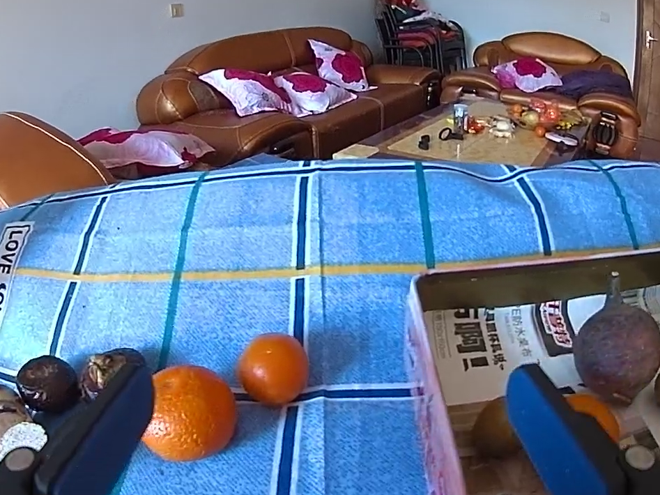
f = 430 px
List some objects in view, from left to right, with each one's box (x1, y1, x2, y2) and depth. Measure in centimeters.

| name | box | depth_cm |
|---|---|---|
| small brown fruit | [16, 355, 80, 413] | 18.6 |
| pink floral pillow | [79, 128, 214, 169] | 121.2 |
| small brown fruit | [79, 347, 146, 402] | 19.2 |
| brown leather sofa | [136, 27, 440, 165] | 209.5 |
| orange fruit | [143, 365, 236, 462] | 15.8 |
| pink floral pillow | [199, 69, 293, 117] | 205.2 |
| orange fruit | [236, 333, 309, 406] | 18.8 |
| pink floral pillow | [275, 70, 356, 117] | 231.3 |
| pink floral pillow | [309, 40, 374, 91] | 280.7 |
| brown leather sofa | [440, 32, 641, 158] | 239.0 |
| small brown fruit | [471, 397, 521, 458] | 15.1 |
| pink floral pillow | [491, 56, 562, 93] | 280.2 |
| orange fruit | [566, 393, 620, 443] | 14.1 |

